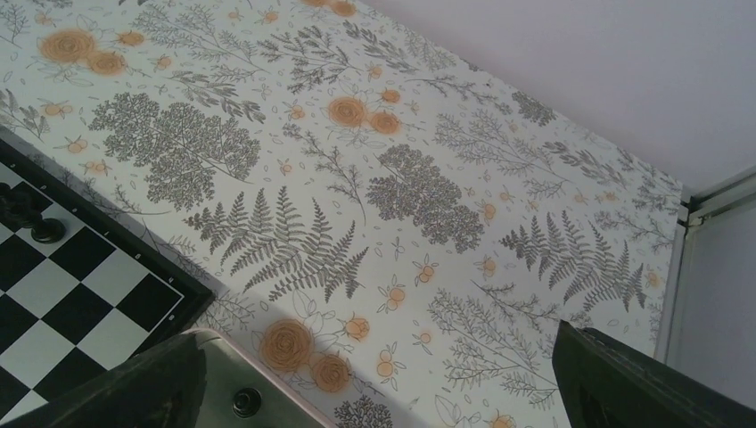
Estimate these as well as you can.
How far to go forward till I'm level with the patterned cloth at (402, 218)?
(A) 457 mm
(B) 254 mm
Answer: B
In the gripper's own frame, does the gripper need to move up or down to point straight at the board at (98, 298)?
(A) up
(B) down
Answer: B
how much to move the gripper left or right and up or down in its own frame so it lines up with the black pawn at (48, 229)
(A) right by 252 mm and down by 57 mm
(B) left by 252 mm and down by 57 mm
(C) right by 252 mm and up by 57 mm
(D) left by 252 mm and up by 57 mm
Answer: B
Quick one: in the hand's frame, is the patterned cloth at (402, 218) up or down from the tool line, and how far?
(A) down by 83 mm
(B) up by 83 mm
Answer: A
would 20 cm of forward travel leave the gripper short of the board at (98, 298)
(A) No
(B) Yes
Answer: A
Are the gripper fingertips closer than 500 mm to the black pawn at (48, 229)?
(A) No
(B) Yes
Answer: B
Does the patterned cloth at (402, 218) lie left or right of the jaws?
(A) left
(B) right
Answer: B
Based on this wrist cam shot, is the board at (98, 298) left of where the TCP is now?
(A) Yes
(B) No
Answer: A
